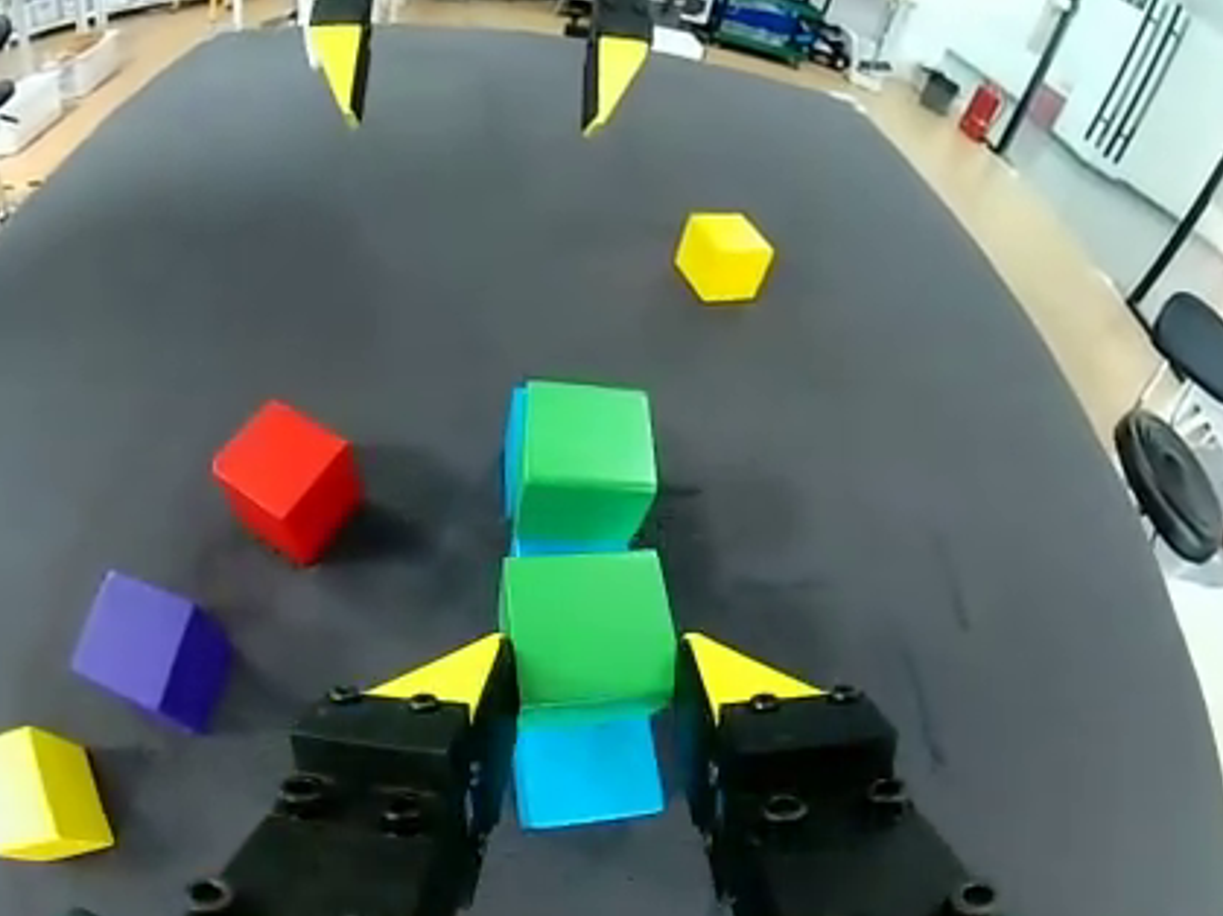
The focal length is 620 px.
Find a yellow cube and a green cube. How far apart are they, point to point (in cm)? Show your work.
Yellow cube: at (725, 258), depth ≈ 26.2 cm
Green cube: at (588, 622), depth ≈ 10.6 cm
Gap in the image plane ≈ 11.9 cm
Depth gap = 26.2 - 10.6 = 15.6 cm
Straight-line distance = √(gap in the image plane² + depth gap²) = √(11.9² + 15.6²) = 19.6 cm
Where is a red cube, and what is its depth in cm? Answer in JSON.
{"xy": [290, 482], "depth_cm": 14.7}
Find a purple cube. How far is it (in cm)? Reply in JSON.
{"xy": [153, 646], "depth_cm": 10.9}
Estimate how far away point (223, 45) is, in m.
0.402
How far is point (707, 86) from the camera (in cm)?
48.5
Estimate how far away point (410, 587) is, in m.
0.168
